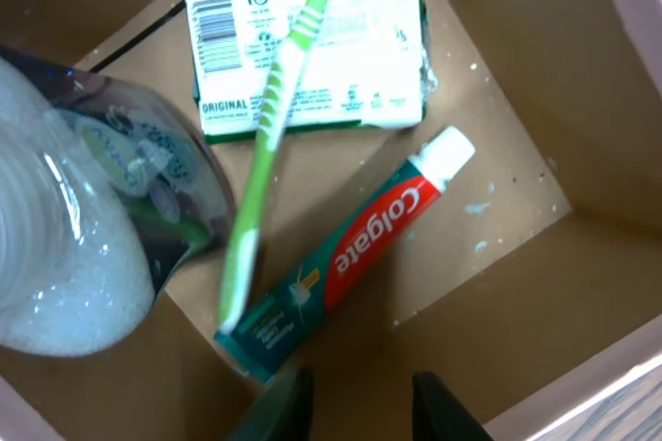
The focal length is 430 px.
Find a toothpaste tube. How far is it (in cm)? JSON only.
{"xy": [281, 319], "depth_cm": 19.2}
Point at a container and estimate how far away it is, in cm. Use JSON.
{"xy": [589, 253], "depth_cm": 16.1}
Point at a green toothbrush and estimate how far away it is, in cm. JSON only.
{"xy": [289, 60], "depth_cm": 15.5}
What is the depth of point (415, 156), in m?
0.183
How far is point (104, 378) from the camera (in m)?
0.139
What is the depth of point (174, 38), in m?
0.180
